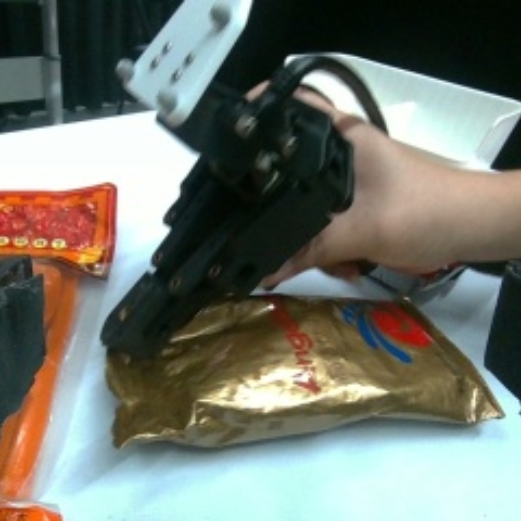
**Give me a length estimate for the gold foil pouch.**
18 cm.

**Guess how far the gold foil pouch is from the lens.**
21 cm.

